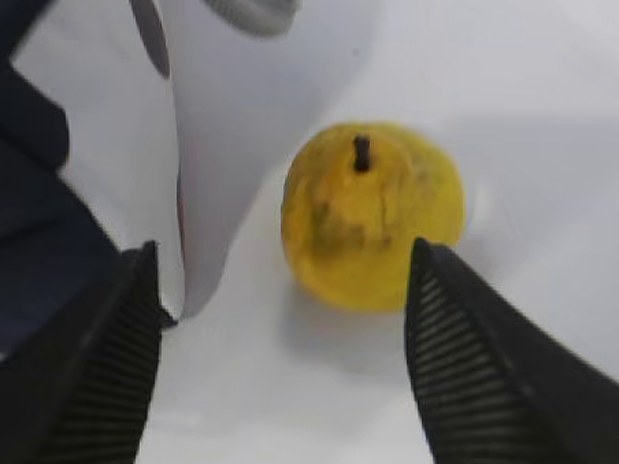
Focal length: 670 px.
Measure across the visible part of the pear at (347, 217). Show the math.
True size ≈ 6.8 cm
Edge pixels: (281, 217), (464, 217)
Apparent size = 464 - 281 = 183 px
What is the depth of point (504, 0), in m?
0.388
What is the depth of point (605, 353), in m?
0.262
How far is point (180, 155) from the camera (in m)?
0.314
